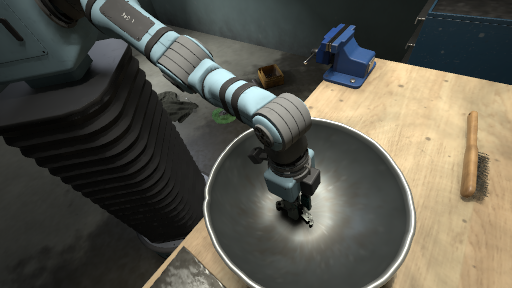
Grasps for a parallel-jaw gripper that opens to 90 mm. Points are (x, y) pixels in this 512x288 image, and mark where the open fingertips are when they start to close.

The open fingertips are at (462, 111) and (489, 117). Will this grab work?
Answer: No

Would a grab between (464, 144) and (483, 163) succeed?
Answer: No

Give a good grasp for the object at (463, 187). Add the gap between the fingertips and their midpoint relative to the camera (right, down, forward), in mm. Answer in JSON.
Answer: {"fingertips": [[451, 149], [499, 163]], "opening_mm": 86, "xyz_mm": [495, 28, 509]}

